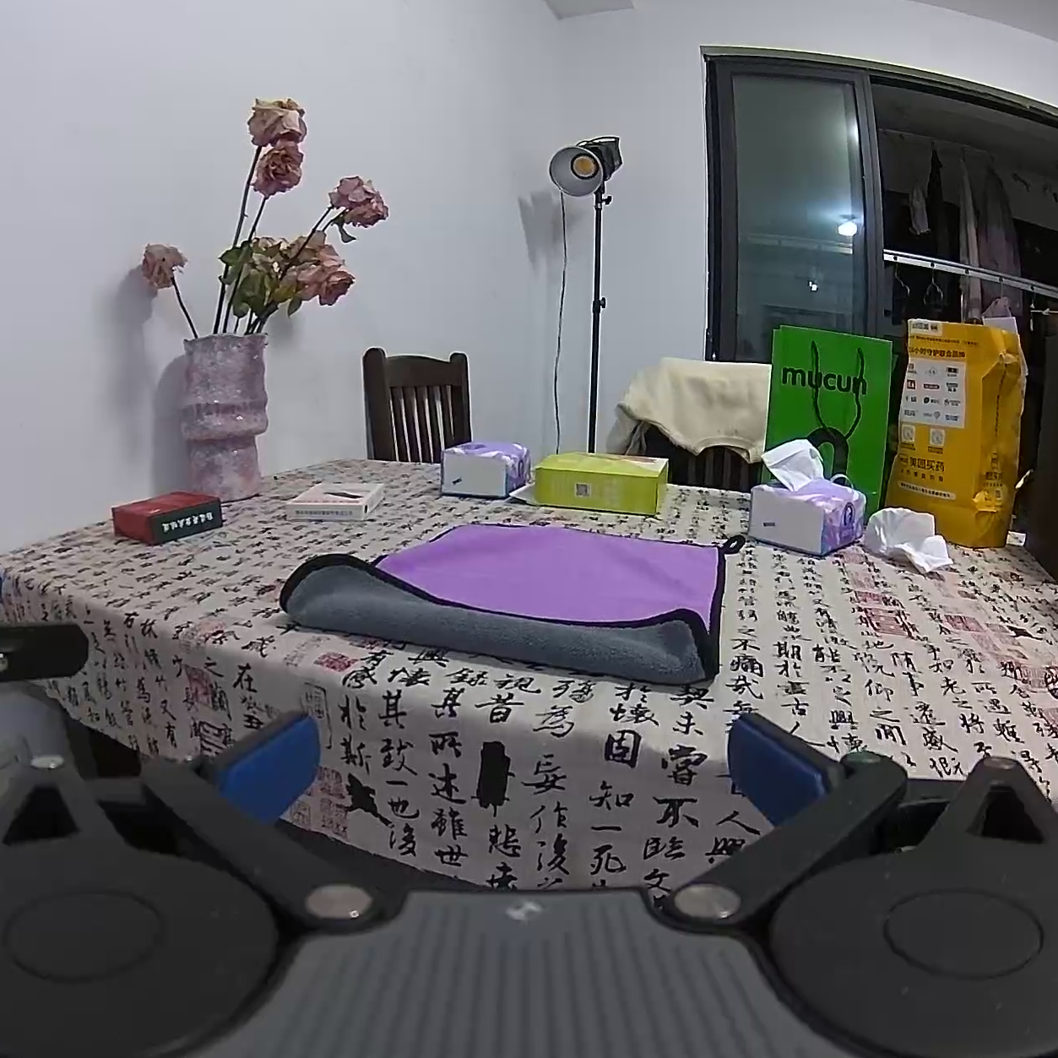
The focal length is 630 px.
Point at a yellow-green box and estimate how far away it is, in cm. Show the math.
Position in the image: (573, 480)
Opposite edges: (533, 476), (665, 487)
Apparent size = sqrt((665 - 533)^2 + (487 - 476)^2) = 132 px
Actual size: about 17.3 cm
Distance = focal length * actual size / apparent size = 630 * 17.3 / 132 = 82.6 cm
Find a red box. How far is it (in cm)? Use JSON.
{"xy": [175, 514], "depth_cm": 62.6}
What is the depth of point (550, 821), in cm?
31.7
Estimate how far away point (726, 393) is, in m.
1.624
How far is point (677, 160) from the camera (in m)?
1.931
